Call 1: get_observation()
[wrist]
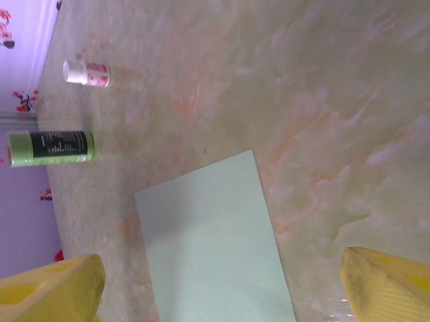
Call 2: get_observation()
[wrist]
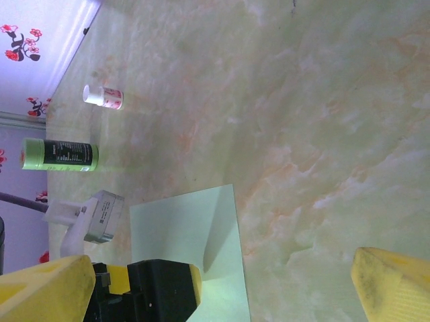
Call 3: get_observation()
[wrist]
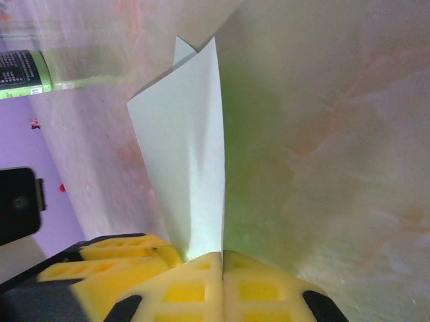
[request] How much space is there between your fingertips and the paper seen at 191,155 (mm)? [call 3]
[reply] ~48 millimetres
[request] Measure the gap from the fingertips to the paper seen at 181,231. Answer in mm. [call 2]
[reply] ~200 millimetres
